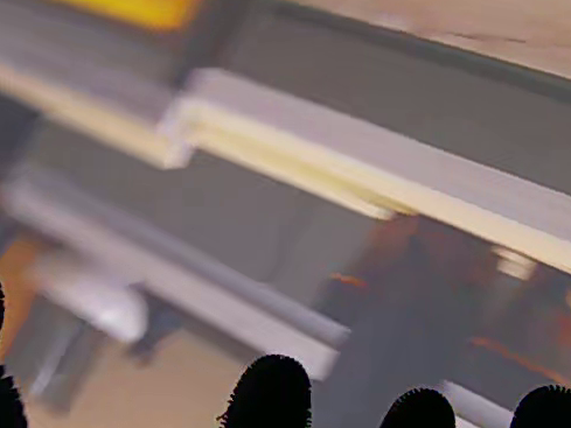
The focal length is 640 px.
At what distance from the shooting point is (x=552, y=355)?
0.399m

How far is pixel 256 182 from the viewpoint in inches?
21.62

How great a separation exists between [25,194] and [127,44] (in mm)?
177

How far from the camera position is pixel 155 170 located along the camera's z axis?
599mm

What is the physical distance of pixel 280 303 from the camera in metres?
0.498

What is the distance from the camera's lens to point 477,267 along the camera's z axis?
44.2 centimetres

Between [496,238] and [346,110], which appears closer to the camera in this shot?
[496,238]

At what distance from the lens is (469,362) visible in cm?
42.1

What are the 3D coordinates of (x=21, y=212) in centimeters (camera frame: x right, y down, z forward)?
(-25.2, 0.2, 65.2)

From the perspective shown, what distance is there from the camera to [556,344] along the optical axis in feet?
1.316

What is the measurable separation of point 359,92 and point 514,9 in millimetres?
154

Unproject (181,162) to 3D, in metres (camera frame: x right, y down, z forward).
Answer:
(-0.090, -0.043, 0.591)

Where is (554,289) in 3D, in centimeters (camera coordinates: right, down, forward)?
(18.3, 5.1, 41.5)

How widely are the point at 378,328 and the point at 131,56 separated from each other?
0.378 m

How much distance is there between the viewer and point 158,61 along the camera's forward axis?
645 millimetres

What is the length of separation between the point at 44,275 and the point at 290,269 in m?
0.248

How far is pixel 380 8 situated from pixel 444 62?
0.066 m

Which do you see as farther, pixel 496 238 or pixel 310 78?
pixel 310 78

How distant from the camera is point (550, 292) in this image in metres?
0.415

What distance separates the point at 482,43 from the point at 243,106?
0.212 m
